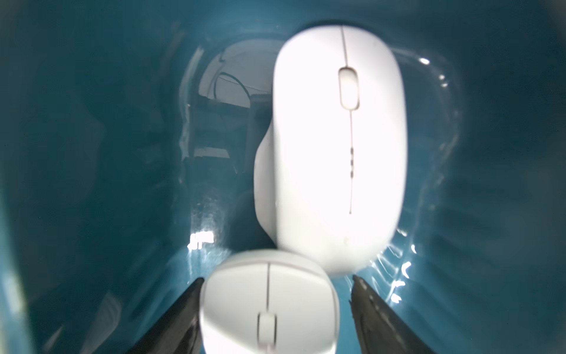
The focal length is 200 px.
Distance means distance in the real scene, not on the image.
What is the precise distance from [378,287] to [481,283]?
5.2 centimetres

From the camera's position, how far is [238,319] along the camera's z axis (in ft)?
0.236

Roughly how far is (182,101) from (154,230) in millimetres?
56

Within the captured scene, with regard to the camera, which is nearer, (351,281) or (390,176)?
(390,176)

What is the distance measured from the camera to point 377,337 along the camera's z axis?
7.3 cm

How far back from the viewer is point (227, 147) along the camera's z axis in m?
0.100

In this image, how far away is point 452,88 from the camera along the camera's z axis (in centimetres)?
9.3

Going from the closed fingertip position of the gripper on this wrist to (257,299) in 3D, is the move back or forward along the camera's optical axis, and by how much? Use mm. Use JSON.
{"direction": "back", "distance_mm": 23}

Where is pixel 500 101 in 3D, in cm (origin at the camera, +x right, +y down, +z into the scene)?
(9.2, -2.8, 8.2)

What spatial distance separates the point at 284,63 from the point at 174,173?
69mm

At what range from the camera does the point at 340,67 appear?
0.079 metres

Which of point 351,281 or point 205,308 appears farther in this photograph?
point 351,281

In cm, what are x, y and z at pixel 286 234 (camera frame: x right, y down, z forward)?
(0.4, 2.5, 8.8)

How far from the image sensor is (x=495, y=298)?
0.084 metres

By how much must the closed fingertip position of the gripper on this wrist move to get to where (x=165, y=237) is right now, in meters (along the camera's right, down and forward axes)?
(-0.057, -0.022, 0.003)

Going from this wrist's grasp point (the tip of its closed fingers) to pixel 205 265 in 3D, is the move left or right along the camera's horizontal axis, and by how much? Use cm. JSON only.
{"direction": "left", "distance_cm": 4.3}

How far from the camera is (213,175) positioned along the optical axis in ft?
0.337

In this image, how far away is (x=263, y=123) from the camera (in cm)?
9.8

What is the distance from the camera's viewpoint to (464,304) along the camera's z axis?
0.311 feet

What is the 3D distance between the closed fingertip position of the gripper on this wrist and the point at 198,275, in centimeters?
5.2

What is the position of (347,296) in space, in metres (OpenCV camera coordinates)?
(0.044, 0.073, 0.129)

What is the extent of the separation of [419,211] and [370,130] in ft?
0.217

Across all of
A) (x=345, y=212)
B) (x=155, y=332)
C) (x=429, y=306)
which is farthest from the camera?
(x=429, y=306)

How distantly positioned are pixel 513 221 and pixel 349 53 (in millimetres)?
92

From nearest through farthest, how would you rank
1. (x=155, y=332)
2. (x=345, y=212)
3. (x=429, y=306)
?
1. (x=155, y=332)
2. (x=345, y=212)
3. (x=429, y=306)

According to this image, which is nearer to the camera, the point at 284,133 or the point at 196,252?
the point at 284,133

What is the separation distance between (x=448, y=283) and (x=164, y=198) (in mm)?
148
